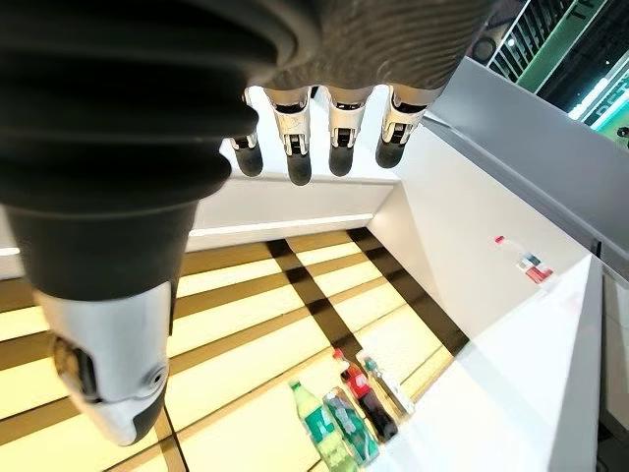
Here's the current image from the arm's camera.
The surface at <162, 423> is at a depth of 60 centimeters.
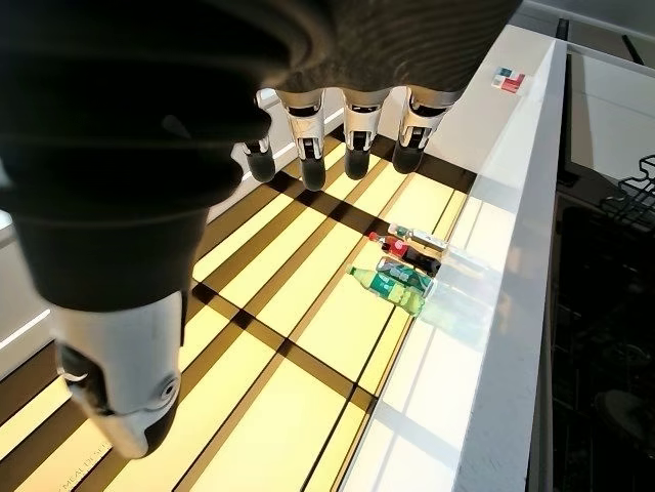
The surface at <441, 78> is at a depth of 9 centimeters.
